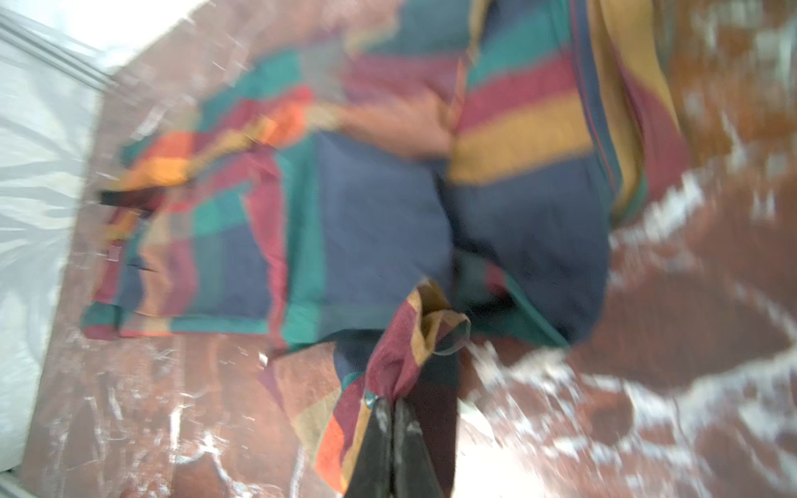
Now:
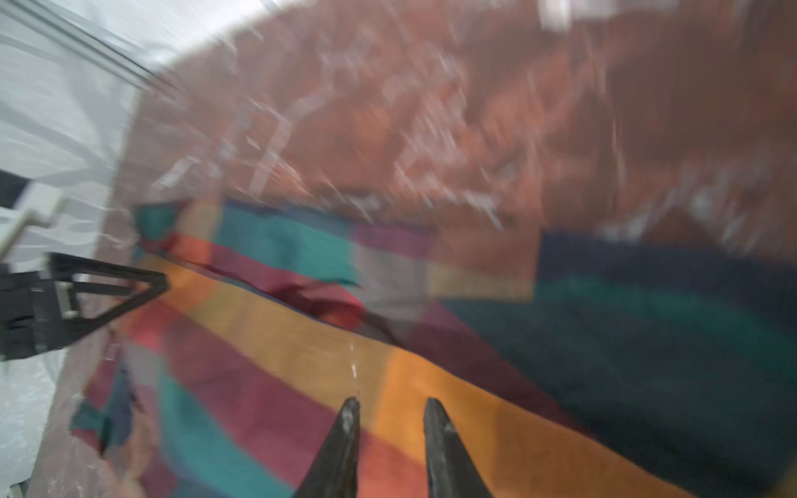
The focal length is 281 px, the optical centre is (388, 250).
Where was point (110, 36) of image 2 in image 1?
[72, 42]
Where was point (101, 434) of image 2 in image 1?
[113, 320]
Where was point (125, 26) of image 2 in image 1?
[88, 29]
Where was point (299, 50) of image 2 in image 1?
out of view
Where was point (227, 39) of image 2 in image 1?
[186, 16]
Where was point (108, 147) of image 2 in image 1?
[75, 142]
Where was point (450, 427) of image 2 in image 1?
on the gripper
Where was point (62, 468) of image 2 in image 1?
[66, 404]
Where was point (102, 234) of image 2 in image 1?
[80, 205]
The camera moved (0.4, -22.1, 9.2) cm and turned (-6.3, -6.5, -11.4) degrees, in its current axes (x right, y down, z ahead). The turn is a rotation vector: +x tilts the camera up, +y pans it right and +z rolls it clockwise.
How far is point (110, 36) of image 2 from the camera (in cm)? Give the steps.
Same point in image 1: (72, 42)
Lens distortion: small, but non-square pixels can throw off triangulation
Estimated depth ≈ 48.1 cm
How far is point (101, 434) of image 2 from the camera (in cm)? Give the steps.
Same point in image 1: (113, 320)
Lens distortion: small, but non-square pixels can throw off triangulation
Estimated depth ≈ 32.6 cm
